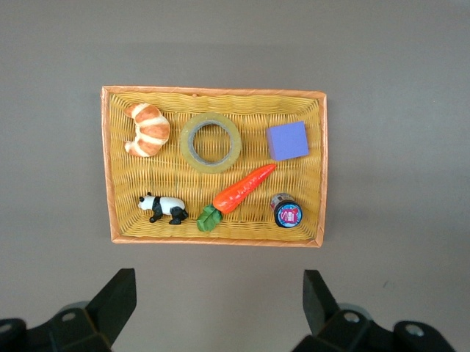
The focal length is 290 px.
[request] If this photo were rotated 90 degrees clockwise, would the tape at (201, 120) be below or above the cube at (288, 143)?
[reply] Above
[request] If a robot told to pick up whichever of the cube at (288, 143) or the tape at (201, 120) is on the right grabbed the wrong one, which did it grab?
[reply] The tape
